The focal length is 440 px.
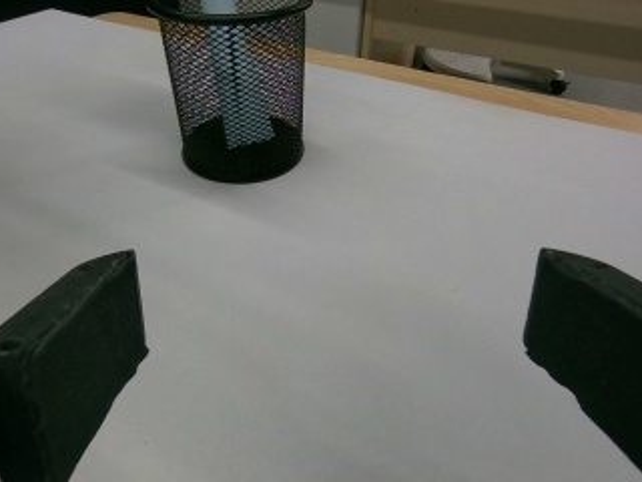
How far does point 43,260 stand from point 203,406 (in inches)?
4.82

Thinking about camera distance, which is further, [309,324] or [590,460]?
[309,324]

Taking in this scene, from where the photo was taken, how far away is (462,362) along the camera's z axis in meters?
0.182

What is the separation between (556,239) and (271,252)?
6.04 inches

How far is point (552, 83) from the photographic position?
6.210ft

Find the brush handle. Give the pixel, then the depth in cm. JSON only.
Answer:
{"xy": [237, 83], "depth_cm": 23.2}

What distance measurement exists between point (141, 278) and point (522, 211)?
0.214 meters

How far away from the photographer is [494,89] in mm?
435

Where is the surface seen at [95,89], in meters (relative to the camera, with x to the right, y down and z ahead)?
(-0.198, -0.133, 0.370)

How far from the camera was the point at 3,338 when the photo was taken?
6.0 cm

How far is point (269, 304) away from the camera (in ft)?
0.657

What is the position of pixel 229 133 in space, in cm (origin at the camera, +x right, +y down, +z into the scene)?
(-5.3, -6.3, 25.2)

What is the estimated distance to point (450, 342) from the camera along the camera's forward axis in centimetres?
18.9

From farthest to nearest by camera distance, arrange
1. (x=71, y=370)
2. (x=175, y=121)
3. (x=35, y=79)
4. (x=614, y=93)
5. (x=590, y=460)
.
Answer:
(x=614, y=93), (x=35, y=79), (x=175, y=121), (x=590, y=460), (x=71, y=370)

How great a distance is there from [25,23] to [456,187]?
0.551 m

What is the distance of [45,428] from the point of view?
2.31 inches

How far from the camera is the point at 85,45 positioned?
0.452 meters

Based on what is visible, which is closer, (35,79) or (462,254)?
(462,254)
